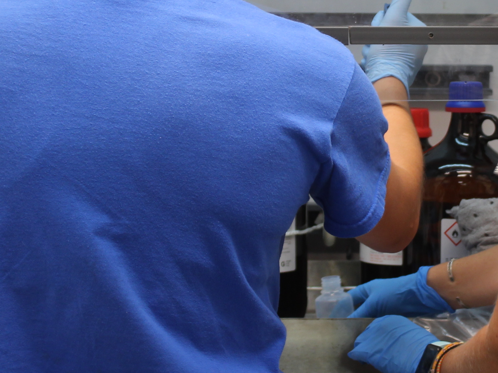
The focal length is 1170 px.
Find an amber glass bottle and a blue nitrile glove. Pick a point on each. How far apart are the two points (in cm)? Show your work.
Amber glass bottle: pixel (456, 176), depth ~ 153.7 cm
Blue nitrile glove: pixel (394, 53), depth ~ 140.7 cm
Offset in the image plane ~ 17.6 cm
Depth offset = 153.7 - 140.7 = 13.0 cm
Total distance = sqrt(offset in the image plane**2 + depth offset**2) = sqrt(17.6**2 + 13.0**2) = 21.9 cm
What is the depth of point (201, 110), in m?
0.86
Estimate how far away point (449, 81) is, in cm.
149.8
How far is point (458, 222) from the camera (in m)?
1.50
